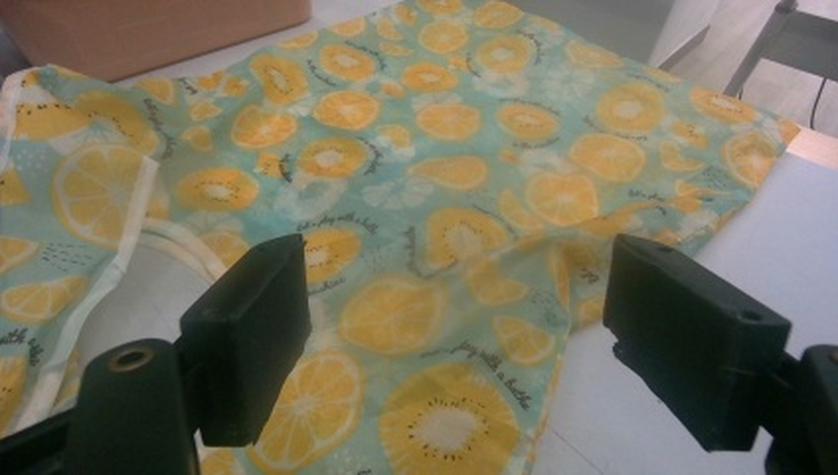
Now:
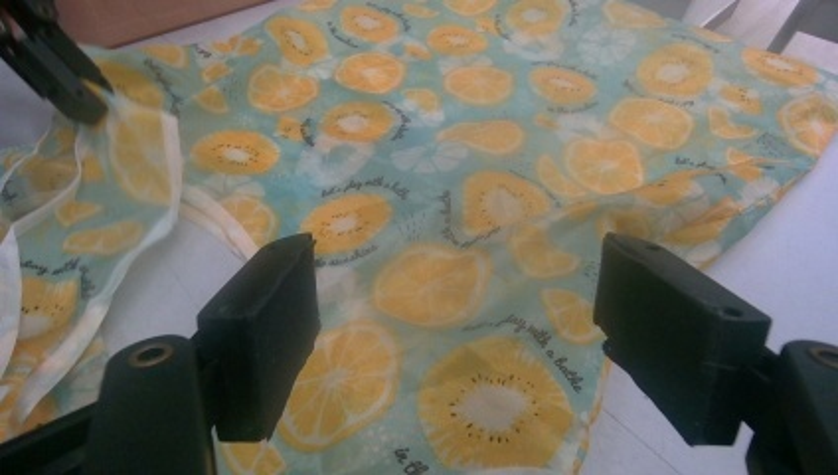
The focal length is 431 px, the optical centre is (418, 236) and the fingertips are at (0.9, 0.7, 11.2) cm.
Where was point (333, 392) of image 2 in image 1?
[301, 419]
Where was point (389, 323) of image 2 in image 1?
[354, 352]
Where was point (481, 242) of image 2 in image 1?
[441, 274]
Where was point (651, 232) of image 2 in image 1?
[596, 260]
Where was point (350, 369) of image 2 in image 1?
[318, 396]
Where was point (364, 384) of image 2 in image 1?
[330, 411]
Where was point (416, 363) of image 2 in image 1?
[377, 389]
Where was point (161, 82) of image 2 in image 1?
[154, 121]
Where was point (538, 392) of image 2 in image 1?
[488, 412]
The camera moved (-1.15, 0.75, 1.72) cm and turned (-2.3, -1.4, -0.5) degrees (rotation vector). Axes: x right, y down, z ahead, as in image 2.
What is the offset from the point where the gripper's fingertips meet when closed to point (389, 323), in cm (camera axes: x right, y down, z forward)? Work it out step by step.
In image 1: (354, 352)
Lens distortion: small
With the camera's turn undone = (354, 352) rotated by (2.3, 1.4, 0.5) degrees = (364, 333)
Disparity in x = 364 - 389 = -25 px
Pixels from centre = 364 - 418 = -54 px
Depth = (focal length × move right - pixels from centre × move ahead) / disparity = (431 × (-1.15) - (-54) × 1.72) / (-25) = (-495.65 - (-92.88)) / (-25) = -402.77 / (-25) = 16.1 cm
Right of the camera = (x - centre x) × depth / focal length = (389 - 418) × 16.1 / 431 = -1.1 cm
Down from the camera = (y - centre y) × depth / focal length = (323 - 236) × 16.1 / 431 = 3.2 cm
From the fingertips = (right, down, depth) - fingertips = (-1.1, 3.2, 16.1) - (0.9, 0.7, 11.2) = (-2.0, 2.5, 4.9) cm
Would closing now pinch that exact spot? no
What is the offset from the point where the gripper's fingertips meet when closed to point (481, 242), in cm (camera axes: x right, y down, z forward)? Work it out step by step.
In image 1: (441, 274)
Lens distortion: small
With the camera's turn undone = (441, 274) rotated by (2.3, 1.4, 0.5) degrees = (451, 257)
Disparity in x = 451 - 481 = -30 px
Pixels from centre = 451 - 418 = 33 px
Depth = (focal length × move right - pixels from centre × move ahead) / disparity = (431 × (-1.15) - 33 × 1.72) / (-30) = (-495.65 - 56.76) / (-30) = -552.41 / (-30) = 18.4 cm
Right of the camera = (x - centre x) × depth / focal length = (481 - 418) × 18.4 / 431 = 2.7 cm
Down from the camera = (y - centre y) × depth / focal length = (242 - 236) × 18.4 / 431 = 0.3 cm
From the fingertips = (right, down, depth) - fingertips = (2.7, 0.3, 18.4) - (0.9, 0.7, 11.2) = (1.8, -0.4, 7.2) cm
Would closing now pinch that exact spot? no
